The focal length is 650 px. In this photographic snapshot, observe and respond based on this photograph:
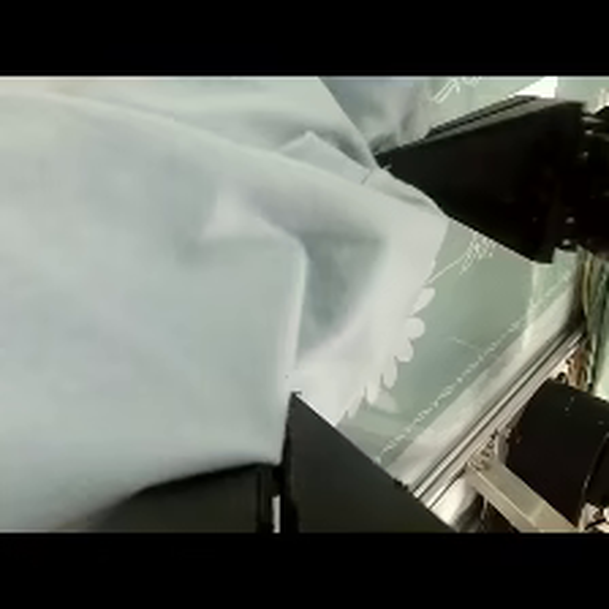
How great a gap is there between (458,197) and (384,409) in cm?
18.9

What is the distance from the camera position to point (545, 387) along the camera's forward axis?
0.61 m

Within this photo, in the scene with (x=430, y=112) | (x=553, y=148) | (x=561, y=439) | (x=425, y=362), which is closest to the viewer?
(x=553, y=148)

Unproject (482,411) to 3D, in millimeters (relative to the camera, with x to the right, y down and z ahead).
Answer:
(173, 84, 568)

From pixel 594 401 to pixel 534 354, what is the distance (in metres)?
0.07

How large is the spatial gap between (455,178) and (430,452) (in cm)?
29.8

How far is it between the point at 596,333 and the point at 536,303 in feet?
0.45

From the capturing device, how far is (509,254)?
491mm

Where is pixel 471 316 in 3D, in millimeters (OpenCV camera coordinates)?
(138, 1, 478)

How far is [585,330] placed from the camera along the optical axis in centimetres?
67.8

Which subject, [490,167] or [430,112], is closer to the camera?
[490,167]

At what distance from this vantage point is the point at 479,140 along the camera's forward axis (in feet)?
0.85

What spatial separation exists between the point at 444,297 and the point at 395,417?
86mm

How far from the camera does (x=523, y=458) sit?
0.58 meters

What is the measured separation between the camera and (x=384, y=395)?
41.6 cm

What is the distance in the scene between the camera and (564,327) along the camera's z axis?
66.0 cm

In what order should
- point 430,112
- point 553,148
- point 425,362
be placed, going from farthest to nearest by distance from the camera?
point 425,362 → point 430,112 → point 553,148

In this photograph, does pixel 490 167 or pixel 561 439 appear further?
pixel 561 439

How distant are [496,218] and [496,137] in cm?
3.4

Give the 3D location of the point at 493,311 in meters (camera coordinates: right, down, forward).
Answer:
(0.163, -0.003, 0.506)

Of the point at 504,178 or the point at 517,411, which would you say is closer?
the point at 504,178

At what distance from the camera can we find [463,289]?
45.0cm

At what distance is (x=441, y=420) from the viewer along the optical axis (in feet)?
1.65
